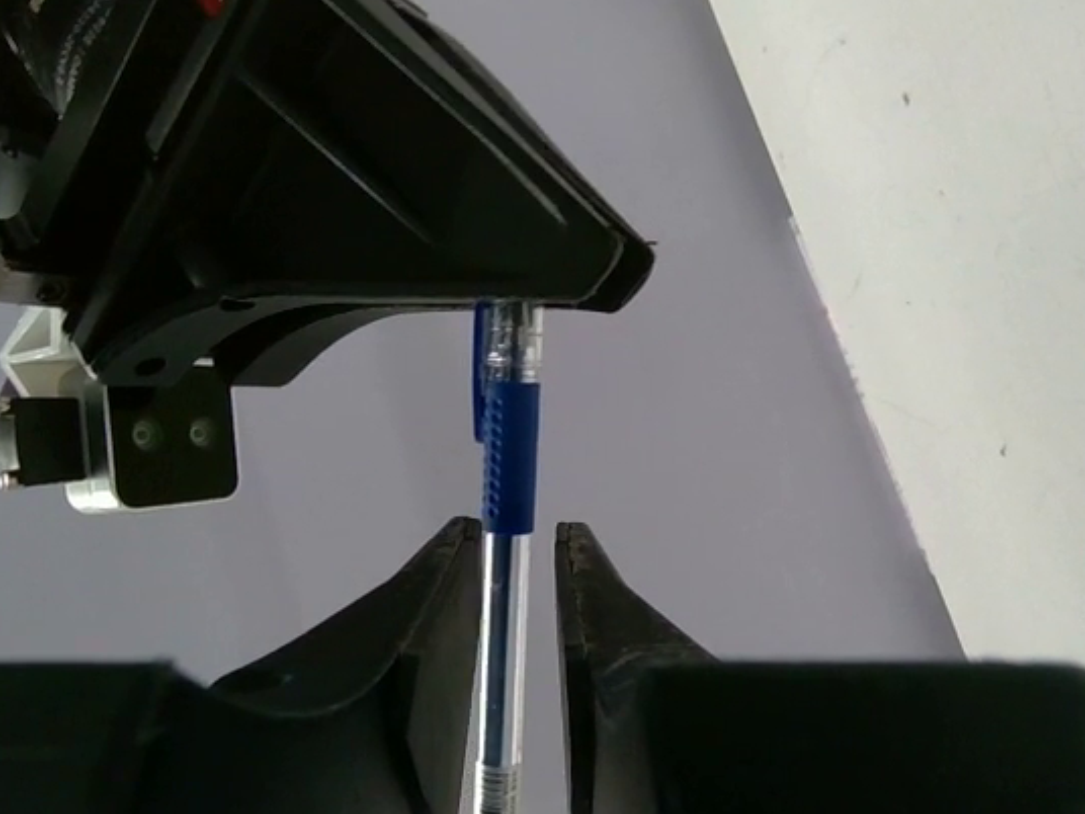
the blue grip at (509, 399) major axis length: 2.8cm.
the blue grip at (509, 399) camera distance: 14.5cm.
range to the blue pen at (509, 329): 14.5cm.
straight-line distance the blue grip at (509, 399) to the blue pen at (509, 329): 1.3cm.
